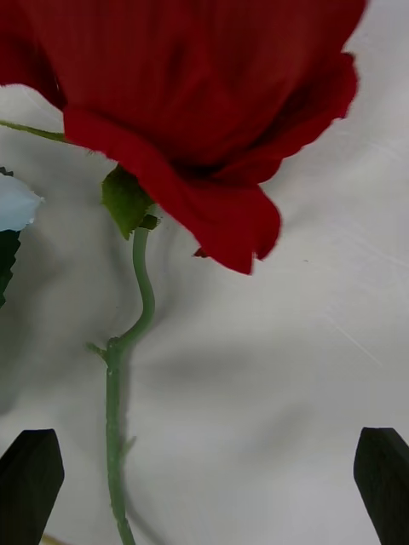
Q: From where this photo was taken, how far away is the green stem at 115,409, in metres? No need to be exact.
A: ~0.15 metres.
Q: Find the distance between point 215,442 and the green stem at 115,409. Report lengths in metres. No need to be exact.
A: ~0.05 metres.
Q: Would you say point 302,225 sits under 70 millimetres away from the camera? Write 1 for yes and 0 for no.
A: 0
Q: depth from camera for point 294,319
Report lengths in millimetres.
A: ~135 millimetres.
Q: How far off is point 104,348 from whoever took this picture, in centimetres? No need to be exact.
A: ~14 centimetres.
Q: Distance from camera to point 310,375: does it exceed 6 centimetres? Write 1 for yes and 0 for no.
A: 1
